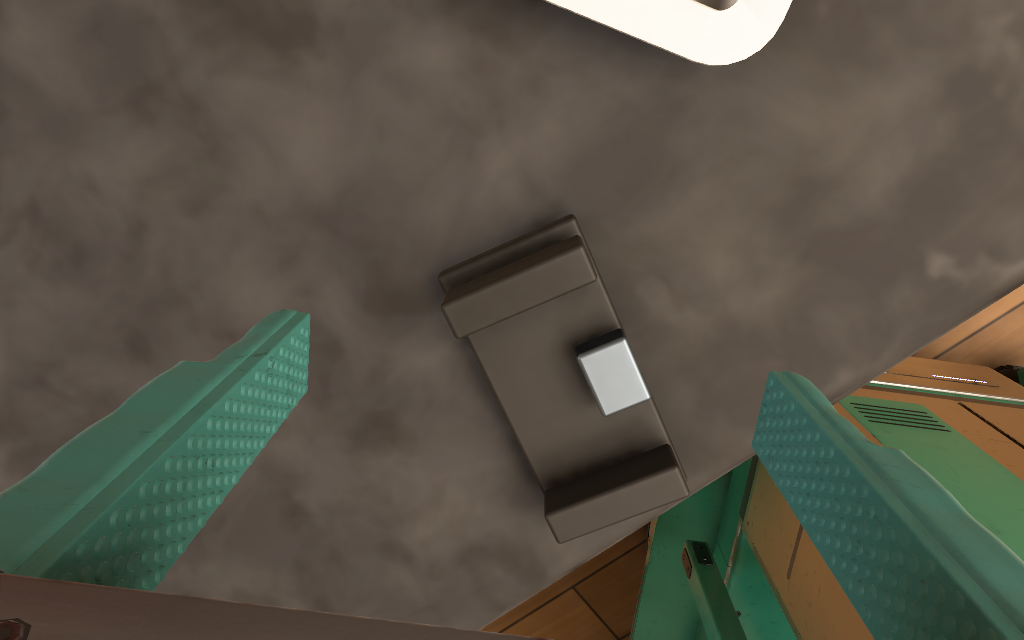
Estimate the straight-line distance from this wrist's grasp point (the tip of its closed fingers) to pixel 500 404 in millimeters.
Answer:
109

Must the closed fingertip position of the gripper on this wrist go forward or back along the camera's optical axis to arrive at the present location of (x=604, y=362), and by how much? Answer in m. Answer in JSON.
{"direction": "forward", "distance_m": 0.084}

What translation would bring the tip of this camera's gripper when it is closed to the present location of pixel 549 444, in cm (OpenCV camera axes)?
(1.0, 3.7, 11.1)

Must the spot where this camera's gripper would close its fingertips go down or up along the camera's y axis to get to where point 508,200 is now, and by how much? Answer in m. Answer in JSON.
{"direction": "up", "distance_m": 0.066}

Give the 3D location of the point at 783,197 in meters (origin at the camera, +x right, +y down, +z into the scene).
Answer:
(0.110, -0.050, 0.295)

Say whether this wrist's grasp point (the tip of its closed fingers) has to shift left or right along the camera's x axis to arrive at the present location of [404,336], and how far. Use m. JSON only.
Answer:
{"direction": "left", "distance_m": 0.053}

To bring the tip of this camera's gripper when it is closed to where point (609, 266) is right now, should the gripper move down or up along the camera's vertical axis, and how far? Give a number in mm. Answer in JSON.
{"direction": "up", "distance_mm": 40}

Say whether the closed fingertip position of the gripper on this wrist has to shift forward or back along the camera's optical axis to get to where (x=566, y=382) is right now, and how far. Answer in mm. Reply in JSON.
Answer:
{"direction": "forward", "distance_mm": 102}

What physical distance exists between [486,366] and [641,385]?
0.07m

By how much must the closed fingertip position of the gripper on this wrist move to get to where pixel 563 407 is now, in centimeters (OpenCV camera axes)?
(1.6, 2.0, 10.6)

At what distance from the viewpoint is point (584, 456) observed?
320 mm

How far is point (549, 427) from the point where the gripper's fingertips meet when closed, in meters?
0.11

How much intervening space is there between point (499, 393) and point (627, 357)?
58 mm

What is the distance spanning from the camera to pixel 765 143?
0.29 metres

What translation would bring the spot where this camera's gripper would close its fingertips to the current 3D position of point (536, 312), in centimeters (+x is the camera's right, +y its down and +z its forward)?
(0.4, -2.0, 9.4)

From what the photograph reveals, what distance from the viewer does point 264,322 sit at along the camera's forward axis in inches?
7.45

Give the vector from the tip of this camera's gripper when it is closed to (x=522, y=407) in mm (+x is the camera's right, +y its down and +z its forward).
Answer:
(-2, 20, 106)

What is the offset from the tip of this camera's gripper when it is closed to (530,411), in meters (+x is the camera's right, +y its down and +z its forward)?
(0.001, 0.022, 0.107)

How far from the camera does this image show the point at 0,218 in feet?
1.00

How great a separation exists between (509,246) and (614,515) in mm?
120
